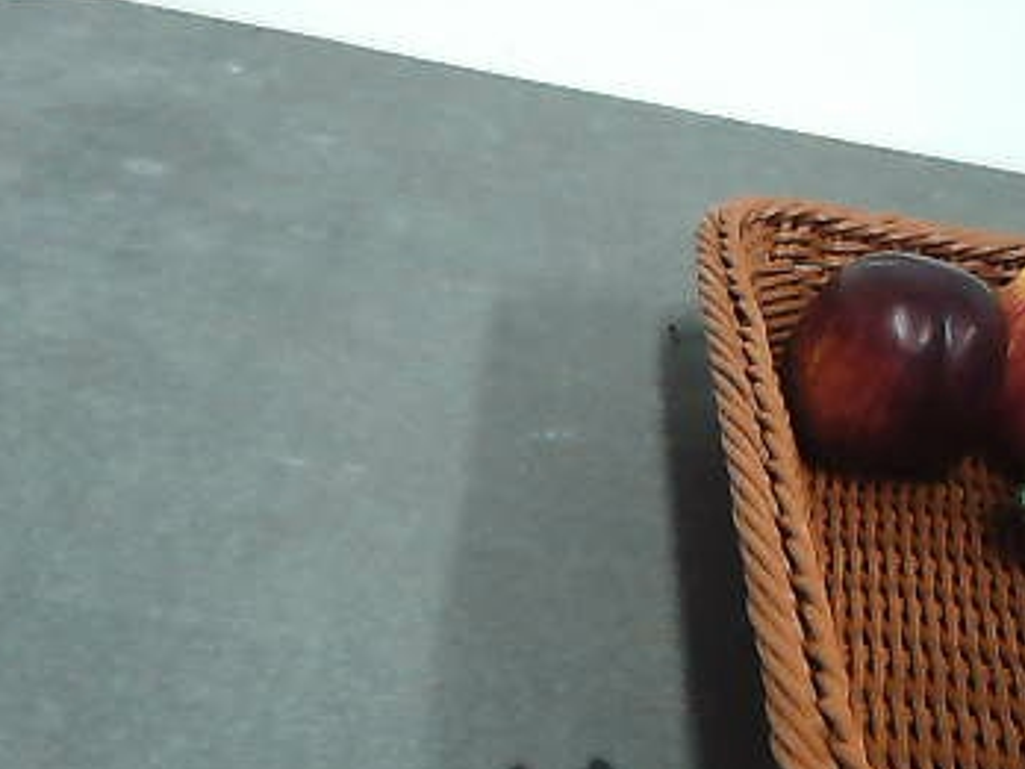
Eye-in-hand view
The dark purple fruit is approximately 6 cm in width.
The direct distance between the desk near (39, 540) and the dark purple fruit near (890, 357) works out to 22 cm.
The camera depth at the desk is 31 cm.
